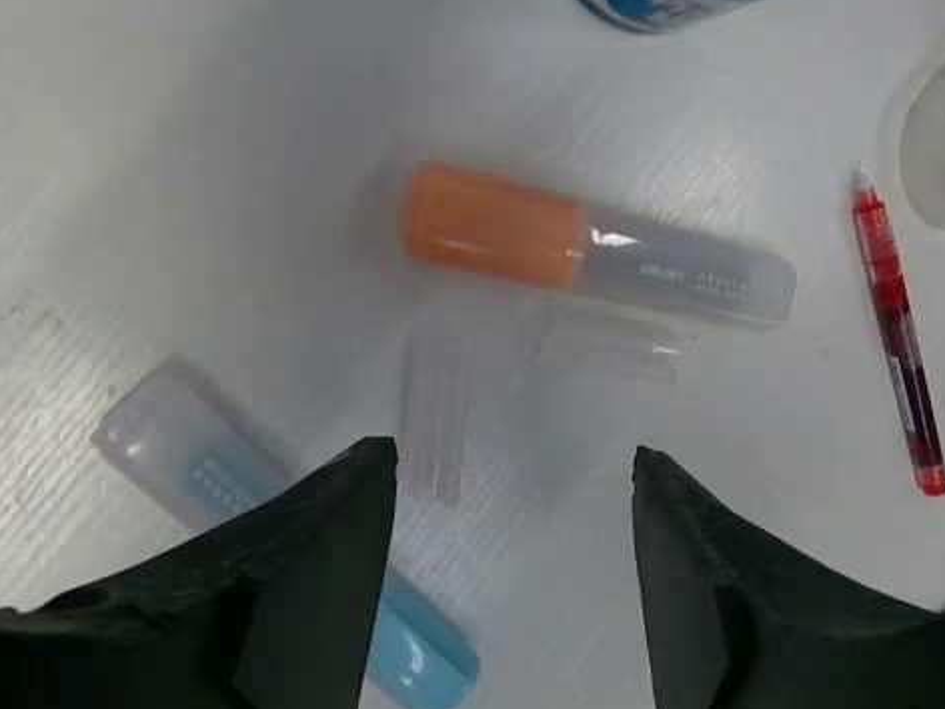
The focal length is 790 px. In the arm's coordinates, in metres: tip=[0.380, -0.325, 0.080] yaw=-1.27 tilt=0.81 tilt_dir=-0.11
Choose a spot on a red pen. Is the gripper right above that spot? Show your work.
Red pen: pixel (875, 237)
Where the gripper would land: (427, 403)
Error right in the picture ≈ 0.143 m
Error up in the picture ≈ 0.046 m
Picture right, in the arm's axes = (cos(yaw), sin(yaw)) = (cos(-1.27), sin(-1.27)) = (0.296, -0.955)
Picture up, in the arm's axes = (-sin(yaw), cos(yaw)) = (0.955, 0.296)
Move = error right * picture right + error up * picture up = 0.143 * (0.296, -0.955) + 0.046 * (0.955, 0.296) = (0.086, -0.123) m
Goal = tip + move = (0.380, -0.325) + (0.086, -0.123) = (0.466, -0.448) m
Distance to move = sqrt(0.086^2 + (-0.123)^2) = 0.150 m
Lined up (within 0.02 m)? 0.150 >= 0.02, so no
